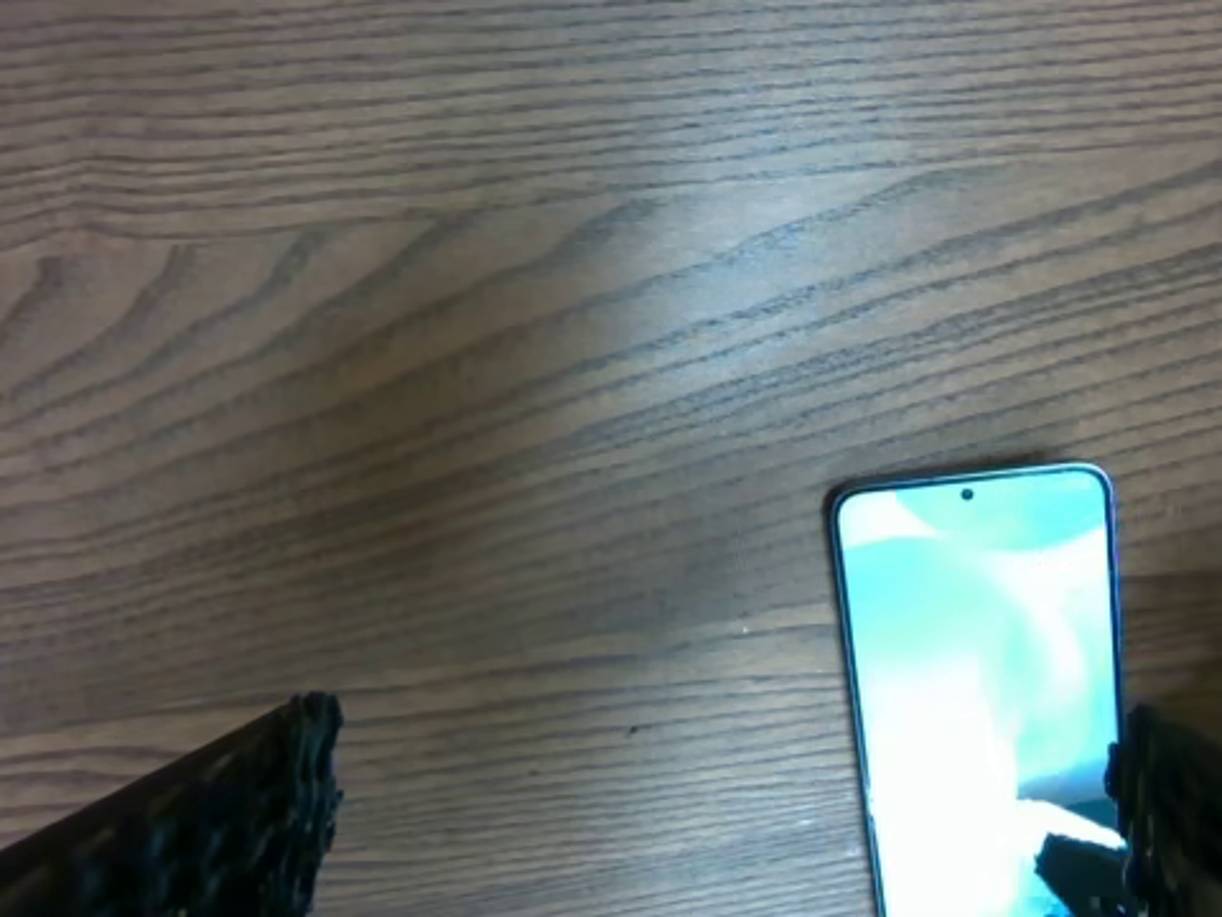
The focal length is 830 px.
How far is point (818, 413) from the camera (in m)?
0.234
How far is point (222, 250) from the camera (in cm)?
20.6
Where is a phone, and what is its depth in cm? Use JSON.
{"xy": [973, 551], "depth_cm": 23.8}
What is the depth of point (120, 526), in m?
0.214
